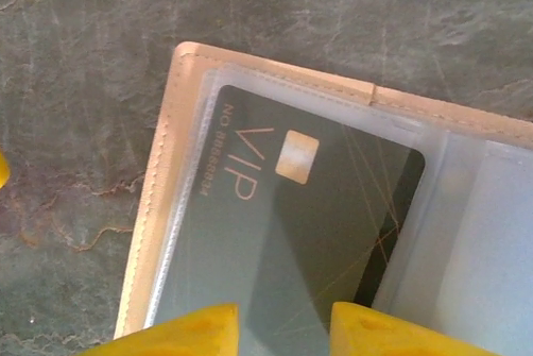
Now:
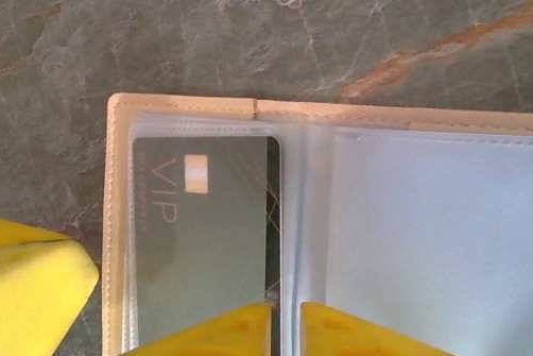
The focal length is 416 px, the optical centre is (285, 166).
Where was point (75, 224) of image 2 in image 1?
[131, 189]
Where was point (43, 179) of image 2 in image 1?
[95, 126]
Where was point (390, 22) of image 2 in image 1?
out of view
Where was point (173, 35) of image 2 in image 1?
out of view
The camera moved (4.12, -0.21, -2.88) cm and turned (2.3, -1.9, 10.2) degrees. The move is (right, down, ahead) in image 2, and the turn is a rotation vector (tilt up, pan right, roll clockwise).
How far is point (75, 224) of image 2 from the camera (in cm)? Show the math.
In image 1: (131, 189)
Lens distortion: small
With the camera's turn undone = (131, 189) rotated by (-2.3, 1.9, -10.2) degrees = (154, 231)
Shift in x = 154 - 75 = 79 px
Pixels from centre = 154 - 285 = -131 px
Depth = (focal length × move right - pixels from centre × move ahead) / shift = (416 × 4.12 - (-131) × (-2.88)) / 79 = (1713.92 - 377.28) / 79 = 1336.64 / 79 = 16.9 cm
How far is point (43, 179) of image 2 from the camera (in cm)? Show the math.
In image 1: (95, 126)
Lens distortion: small
With the camera's turn undone = (95, 126) rotated by (-2.3, 1.9, -10.2) degrees = (109, 176)
Shift in x = 109 - 43 = 66 px
Pixels from centre = 109 - 285 = -176 px
Depth = (focal length × move right - pixels from centre × move ahead) / shift = (416 × 4.12 - (-176) × (-2.88)) / 66 = (1713.92 - 506.88) / 66 = 1207.04 / 66 = 18.3 cm
